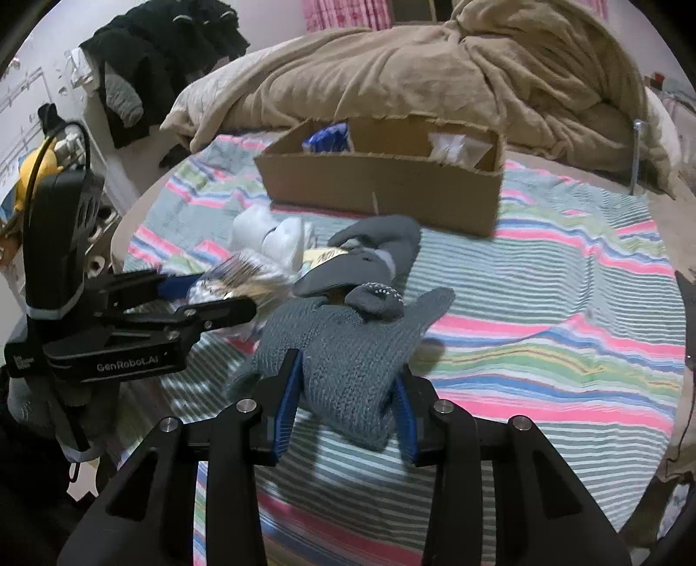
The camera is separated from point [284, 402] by 7.9 centimetres.
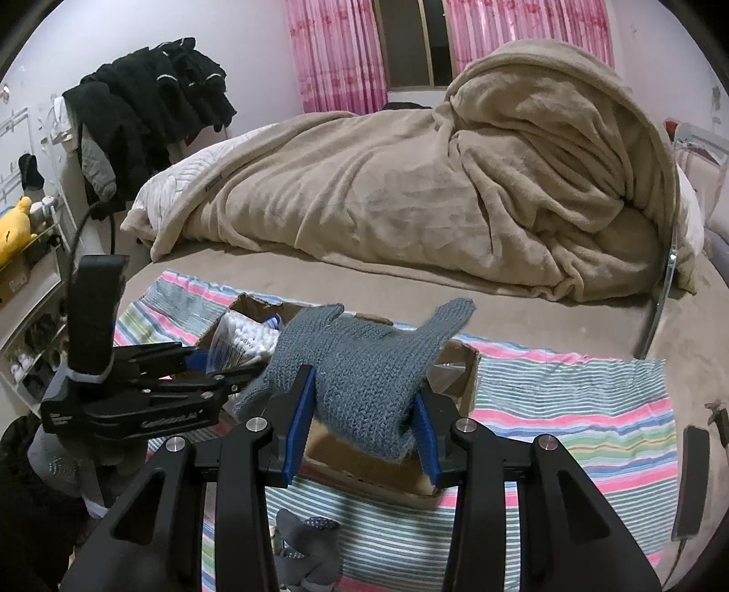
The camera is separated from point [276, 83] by 207.3 centimetres.
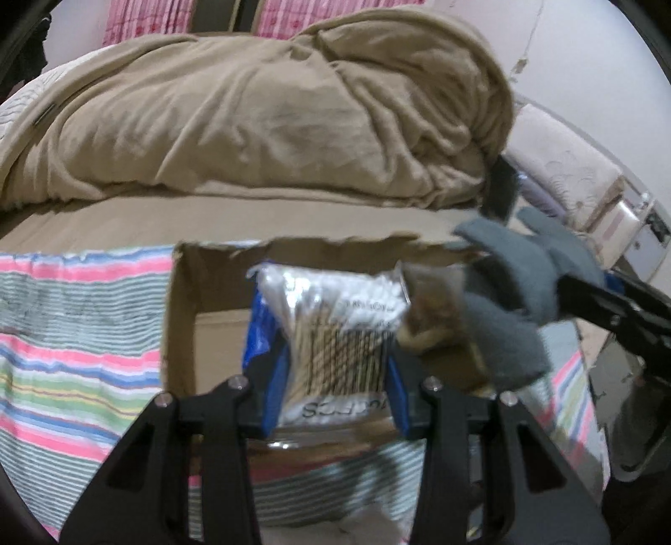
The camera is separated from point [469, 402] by 6.9 centimetres.
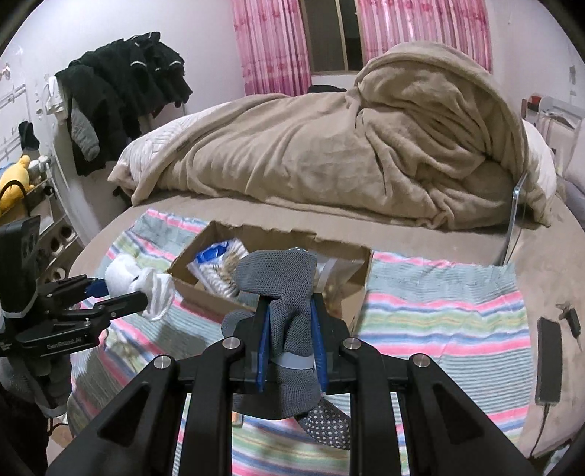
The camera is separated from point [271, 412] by 9.5 centimetres.
